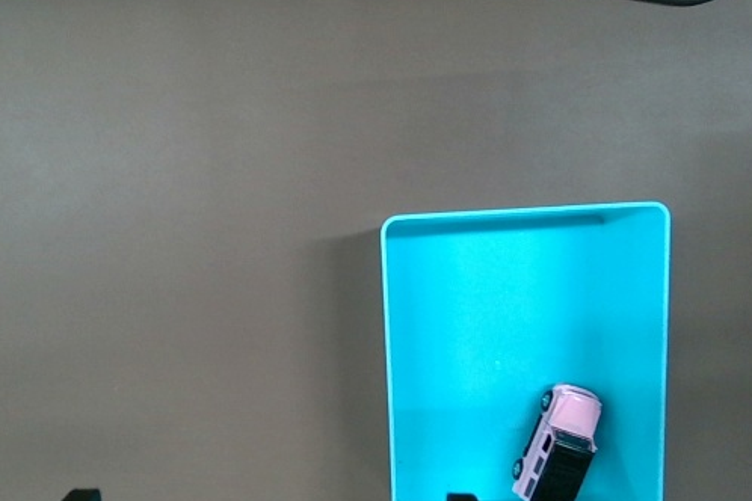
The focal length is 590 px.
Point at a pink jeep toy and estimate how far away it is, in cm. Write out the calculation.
Pixel: (550, 468)
Opposite edges: (530, 437), (589, 463)
Apparent size = sqrt((589 - 530)^2 + (463 - 437)^2) = 64 px
True size: about 5.6 cm
Depth = focal length * true size / apparent size = 590 * 5.6 / 64 = 51.6 cm
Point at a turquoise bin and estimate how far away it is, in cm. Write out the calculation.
Pixel: (514, 302)
Opposite edges: (388, 389), (664, 379)
Apparent size = sqrt((664 - 388)^2 + (389 - 379)^2) = 276 px
True size: about 23.4 cm
Depth = focal length * true size / apparent size = 590 * 23.4 / 276 = 50.0 cm
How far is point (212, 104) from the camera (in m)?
0.55
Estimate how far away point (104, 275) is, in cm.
57.0
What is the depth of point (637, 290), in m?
0.49
